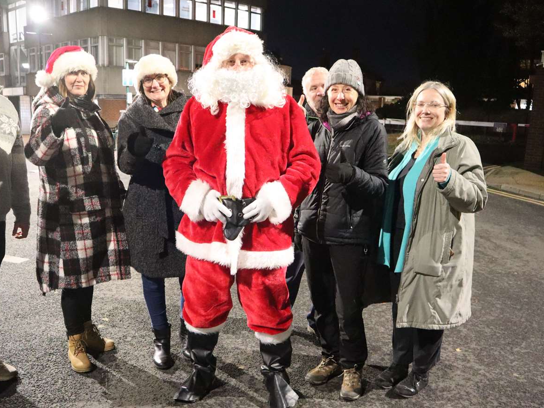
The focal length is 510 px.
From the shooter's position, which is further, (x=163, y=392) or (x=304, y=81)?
(x=304, y=81)

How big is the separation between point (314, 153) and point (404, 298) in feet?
3.63

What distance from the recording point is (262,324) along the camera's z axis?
3.18 meters

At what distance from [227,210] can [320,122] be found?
1.18 metres

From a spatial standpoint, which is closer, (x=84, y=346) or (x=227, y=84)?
(x=227, y=84)

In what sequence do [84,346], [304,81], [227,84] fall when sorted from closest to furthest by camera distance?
[227,84]
[84,346]
[304,81]

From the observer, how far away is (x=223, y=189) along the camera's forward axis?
10.1ft

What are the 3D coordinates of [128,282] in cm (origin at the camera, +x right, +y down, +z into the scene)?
(-162, 89, 562)

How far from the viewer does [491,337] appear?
4.52 meters

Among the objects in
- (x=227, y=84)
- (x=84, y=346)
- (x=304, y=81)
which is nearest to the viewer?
(x=227, y=84)

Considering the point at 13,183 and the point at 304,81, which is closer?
the point at 13,183

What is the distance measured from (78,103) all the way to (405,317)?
2.63 metres

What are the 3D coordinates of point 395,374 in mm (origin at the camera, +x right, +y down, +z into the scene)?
(867, 1200, 3623)

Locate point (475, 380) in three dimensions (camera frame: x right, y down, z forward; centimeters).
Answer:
(145, 127, 374)

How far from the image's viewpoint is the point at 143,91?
3.68 metres

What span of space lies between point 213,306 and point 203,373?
0.50 metres

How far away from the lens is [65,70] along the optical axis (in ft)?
11.2

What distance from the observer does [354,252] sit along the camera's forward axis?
3.35 m

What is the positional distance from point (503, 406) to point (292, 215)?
1.85m

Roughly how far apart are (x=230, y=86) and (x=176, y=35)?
36964mm

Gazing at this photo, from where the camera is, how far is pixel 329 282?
11.9 ft

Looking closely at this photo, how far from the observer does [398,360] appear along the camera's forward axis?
363 cm

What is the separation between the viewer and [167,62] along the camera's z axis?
3682 millimetres
